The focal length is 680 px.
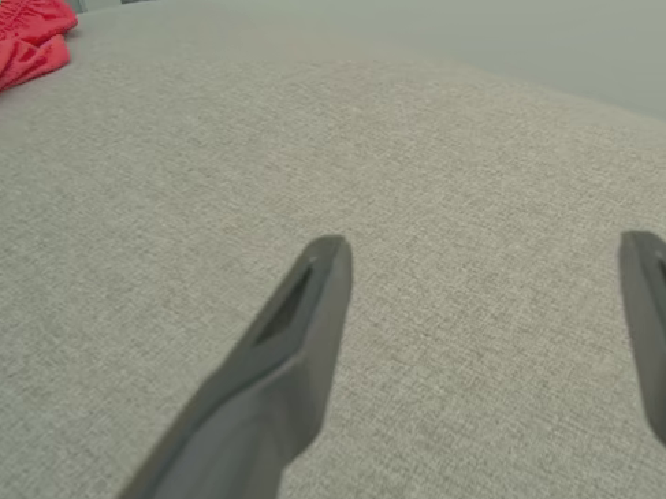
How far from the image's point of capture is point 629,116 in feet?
1.187

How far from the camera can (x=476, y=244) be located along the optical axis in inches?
11.20

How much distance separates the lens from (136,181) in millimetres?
348

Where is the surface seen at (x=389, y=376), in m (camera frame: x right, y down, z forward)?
(0.020, 0.044, 0.236)

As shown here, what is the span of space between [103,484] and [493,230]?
17.2cm

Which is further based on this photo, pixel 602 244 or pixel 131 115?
pixel 131 115

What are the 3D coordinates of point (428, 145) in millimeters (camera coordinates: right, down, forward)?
(50, -55, 350)

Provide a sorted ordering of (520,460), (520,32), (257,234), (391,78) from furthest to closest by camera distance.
(520,32) > (391,78) > (257,234) > (520,460)

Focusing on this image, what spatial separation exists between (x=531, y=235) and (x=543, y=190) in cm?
3.7

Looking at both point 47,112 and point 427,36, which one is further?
point 427,36

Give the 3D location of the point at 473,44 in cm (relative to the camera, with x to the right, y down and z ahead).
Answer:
(15.7, -23.2, 73.3)

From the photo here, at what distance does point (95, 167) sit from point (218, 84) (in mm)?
104

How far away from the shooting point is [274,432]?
8.3 cm

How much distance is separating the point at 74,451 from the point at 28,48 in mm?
330

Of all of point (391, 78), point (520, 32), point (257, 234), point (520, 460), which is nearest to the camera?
point (520, 460)

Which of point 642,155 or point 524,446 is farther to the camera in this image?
point 642,155

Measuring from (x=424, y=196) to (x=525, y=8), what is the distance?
1.484 feet

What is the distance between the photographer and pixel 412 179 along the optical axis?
0.326m

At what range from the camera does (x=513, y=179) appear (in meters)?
0.319

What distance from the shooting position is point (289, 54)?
0.461 meters

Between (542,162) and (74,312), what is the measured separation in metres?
0.219

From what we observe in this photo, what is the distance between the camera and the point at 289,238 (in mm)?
298

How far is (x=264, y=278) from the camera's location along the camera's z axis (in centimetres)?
28.2
